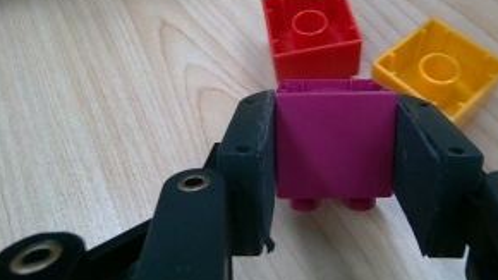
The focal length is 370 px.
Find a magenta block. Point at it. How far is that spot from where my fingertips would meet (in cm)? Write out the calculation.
Where the fingertips would meet: pixel (332, 133), depth ≈ 11.2 cm
Magenta block: pixel (335, 138), depth ≈ 8.9 cm
Ahead = object depth - fingertip depth = 8.9 - 11.2 = -2.3 cm
Right of the fingertips ≈ -0.1 cm
Down from the fingertips ≈ 0.0 cm
Straight-line distance = sqrt(ahead^2 + right^2 + down^2) = sqrt((-2.3)^2 + (-0.1)^2 + 0.0^2) = 2.3 cm
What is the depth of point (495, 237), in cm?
6.3
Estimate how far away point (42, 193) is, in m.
0.129
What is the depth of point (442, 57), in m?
0.108
